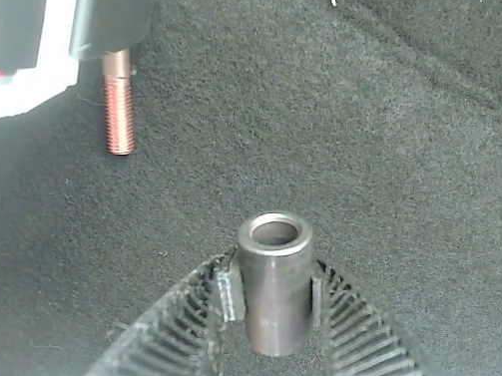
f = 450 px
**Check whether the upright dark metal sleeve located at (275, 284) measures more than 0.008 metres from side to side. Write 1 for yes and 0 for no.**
1

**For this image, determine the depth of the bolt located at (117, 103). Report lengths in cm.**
It's roughly 17.8 centimetres from the lens.

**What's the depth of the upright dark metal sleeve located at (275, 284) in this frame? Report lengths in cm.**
It's roughly 11.5 centimetres from the lens.

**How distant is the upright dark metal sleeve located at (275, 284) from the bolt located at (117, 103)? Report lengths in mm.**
~110 millimetres

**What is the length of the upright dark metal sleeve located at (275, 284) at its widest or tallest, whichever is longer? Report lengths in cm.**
Estimated 4.1 centimetres.

